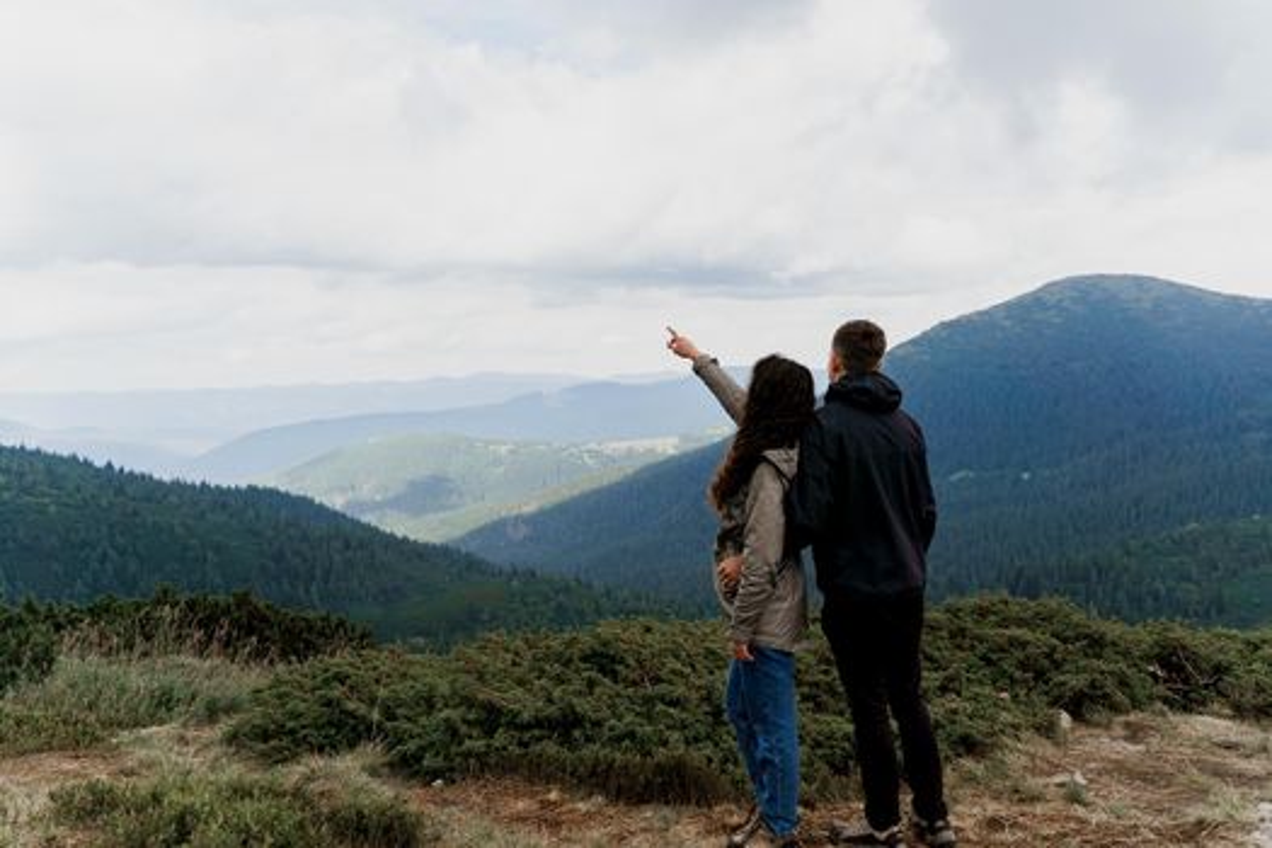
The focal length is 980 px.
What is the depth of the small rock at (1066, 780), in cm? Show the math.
Opposite edges: (1049, 781), (1086, 779)
True size ≈ 31.6 cm
Size in pixels = √((1086 - 1049)² + (781 - 779)²) = 37 px
Distance = focal length · true size / size in pixels = 980 · 31.6 / 37 = 837.0 cm
